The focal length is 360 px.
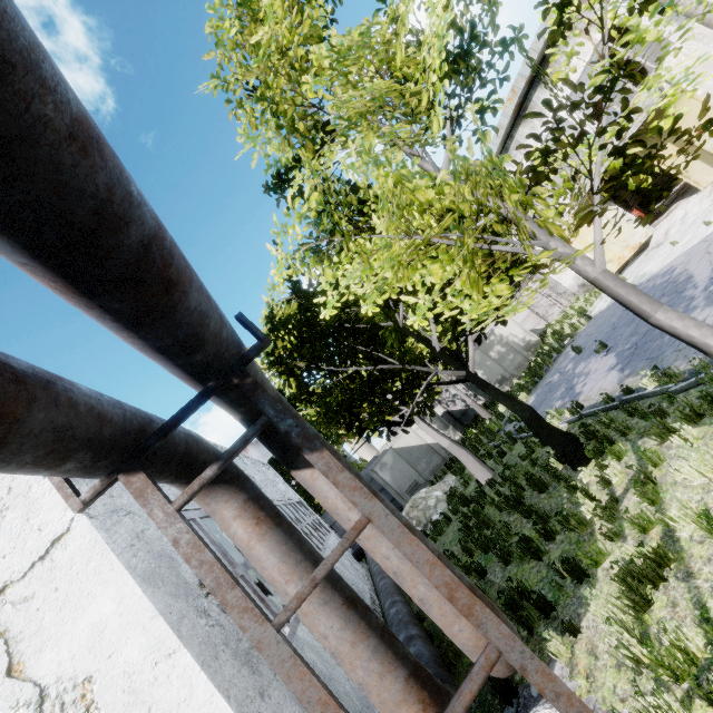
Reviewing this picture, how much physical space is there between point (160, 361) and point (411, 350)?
10504 mm

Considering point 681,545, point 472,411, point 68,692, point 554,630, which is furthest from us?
point 472,411

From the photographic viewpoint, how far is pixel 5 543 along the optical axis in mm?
3420

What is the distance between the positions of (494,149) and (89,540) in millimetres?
25252

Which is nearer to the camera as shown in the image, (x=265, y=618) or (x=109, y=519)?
(x=265, y=618)

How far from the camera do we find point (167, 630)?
3213 mm

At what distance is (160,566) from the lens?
3.88 metres

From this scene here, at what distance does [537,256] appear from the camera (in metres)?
4.18

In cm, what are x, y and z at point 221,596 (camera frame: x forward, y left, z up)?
(227, 86, -153)

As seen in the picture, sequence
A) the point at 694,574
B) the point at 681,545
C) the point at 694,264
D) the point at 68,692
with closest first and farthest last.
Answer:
1. the point at 68,692
2. the point at 694,574
3. the point at 681,545
4. the point at 694,264

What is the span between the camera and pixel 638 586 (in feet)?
13.9

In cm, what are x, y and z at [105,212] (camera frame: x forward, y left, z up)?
(132, 93, 54)

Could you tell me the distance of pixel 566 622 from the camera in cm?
511

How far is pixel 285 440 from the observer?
4.25 m

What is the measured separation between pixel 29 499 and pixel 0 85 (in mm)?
4130

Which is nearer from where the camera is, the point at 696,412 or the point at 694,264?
the point at 696,412

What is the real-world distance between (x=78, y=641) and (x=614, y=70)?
689 cm

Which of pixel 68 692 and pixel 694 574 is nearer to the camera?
pixel 68 692

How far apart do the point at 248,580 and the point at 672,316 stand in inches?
268

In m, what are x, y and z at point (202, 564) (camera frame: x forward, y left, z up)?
(2.34, 1.01, -1.36)

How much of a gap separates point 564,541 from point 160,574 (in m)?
6.58

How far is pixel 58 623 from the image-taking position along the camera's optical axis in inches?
126

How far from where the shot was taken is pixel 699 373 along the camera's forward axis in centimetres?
687
